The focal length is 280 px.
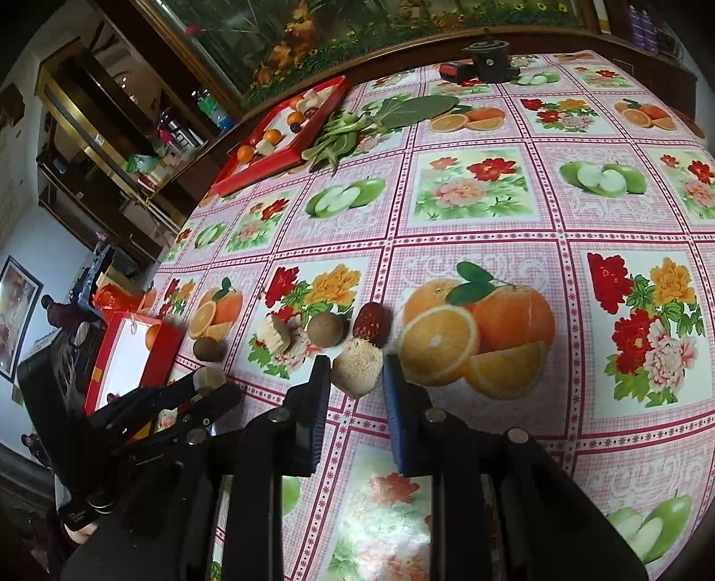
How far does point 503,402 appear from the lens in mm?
112

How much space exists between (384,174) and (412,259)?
112mm

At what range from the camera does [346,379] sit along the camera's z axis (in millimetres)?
119

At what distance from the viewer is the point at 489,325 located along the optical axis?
0.135 meters

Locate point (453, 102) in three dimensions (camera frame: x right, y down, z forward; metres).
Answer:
(0.127, -0.244, 0.270)

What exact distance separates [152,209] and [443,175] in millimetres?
2278

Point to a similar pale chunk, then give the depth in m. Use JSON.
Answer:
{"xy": [357, 371], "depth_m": 0.119}

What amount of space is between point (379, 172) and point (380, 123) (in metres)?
0.125

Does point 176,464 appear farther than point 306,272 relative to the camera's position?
No

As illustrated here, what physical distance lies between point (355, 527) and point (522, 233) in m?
0.200

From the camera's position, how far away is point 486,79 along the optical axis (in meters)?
0.274

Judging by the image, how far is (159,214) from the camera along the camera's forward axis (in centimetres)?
172.8

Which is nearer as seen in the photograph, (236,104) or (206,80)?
(206,80)

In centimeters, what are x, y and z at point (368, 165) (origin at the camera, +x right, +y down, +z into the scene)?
(1.4, -13.5, 26.6)

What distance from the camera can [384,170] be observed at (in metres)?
0.247

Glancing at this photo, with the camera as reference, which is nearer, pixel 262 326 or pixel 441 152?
pixel 262 326

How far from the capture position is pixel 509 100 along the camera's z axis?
23.2 cm

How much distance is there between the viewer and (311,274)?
0.714 ft
